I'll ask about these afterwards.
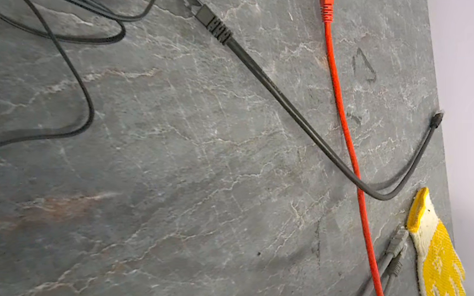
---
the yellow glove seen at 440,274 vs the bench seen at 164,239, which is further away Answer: yellow glove
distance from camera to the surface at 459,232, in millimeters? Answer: 582
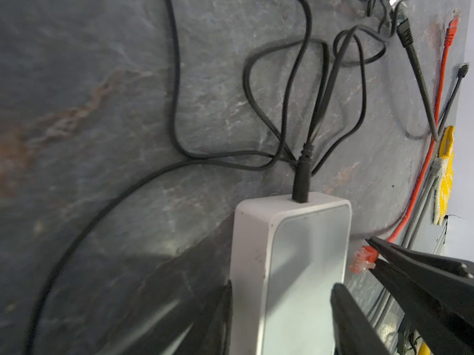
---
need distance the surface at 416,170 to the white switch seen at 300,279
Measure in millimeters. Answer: 287
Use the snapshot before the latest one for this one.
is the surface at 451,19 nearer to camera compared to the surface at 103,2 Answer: no
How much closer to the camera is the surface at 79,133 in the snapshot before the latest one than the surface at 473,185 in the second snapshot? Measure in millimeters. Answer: 291
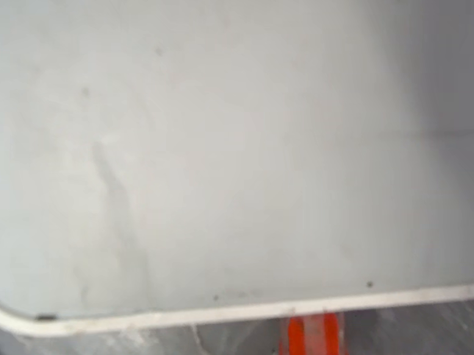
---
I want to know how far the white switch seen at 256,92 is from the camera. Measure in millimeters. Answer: 61
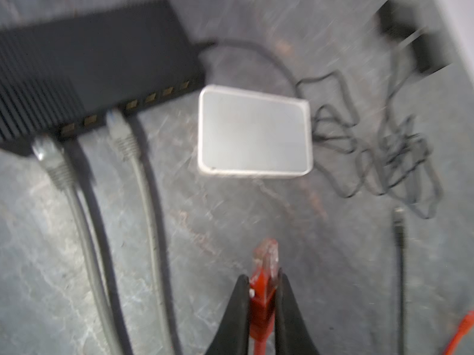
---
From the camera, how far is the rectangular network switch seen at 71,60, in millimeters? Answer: 148
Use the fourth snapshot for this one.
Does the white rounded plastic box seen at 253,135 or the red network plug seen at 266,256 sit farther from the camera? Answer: white rounded plastic box
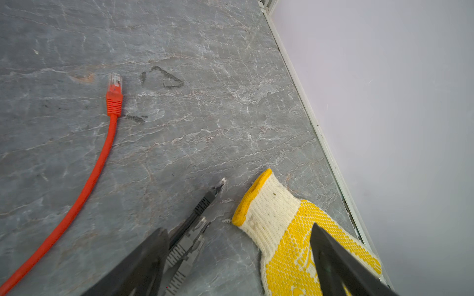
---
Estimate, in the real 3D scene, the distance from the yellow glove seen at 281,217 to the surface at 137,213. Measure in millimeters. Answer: 146
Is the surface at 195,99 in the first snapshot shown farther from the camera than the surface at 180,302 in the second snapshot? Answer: yes
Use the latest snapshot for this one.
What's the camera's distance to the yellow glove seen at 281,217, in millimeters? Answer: 189
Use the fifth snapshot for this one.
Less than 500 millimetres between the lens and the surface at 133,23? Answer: yes
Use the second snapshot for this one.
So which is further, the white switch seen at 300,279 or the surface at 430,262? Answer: surface at 430,262
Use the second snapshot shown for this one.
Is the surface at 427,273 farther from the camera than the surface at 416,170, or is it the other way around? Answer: surface at 416,170
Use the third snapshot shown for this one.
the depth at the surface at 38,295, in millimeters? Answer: 71
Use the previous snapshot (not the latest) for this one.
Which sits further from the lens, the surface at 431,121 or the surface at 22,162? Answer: surface at 431,121
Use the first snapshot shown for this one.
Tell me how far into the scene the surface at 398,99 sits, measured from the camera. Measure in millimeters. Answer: 449
